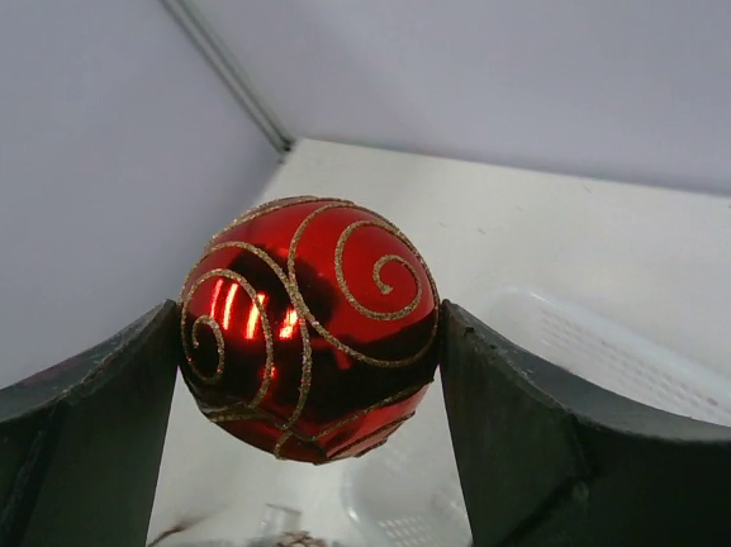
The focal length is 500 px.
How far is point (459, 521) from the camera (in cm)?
47.1
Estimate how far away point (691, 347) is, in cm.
46.5
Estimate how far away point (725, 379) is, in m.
0.439
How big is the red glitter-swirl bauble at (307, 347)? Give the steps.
True size ≈ 6.9 cm
Edge pixels: (303, 461), (314, 197)
Size in the image = √((314 − 303)² + (461 − 197)²) = 264 px
